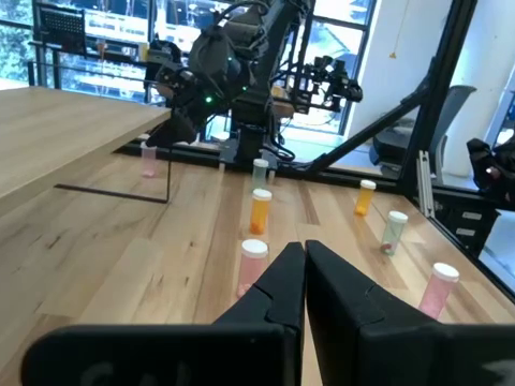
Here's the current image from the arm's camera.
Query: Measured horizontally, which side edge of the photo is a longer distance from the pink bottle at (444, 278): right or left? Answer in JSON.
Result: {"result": "left"}
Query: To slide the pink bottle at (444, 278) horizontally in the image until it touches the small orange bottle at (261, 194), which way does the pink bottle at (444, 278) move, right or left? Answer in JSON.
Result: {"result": "left"}
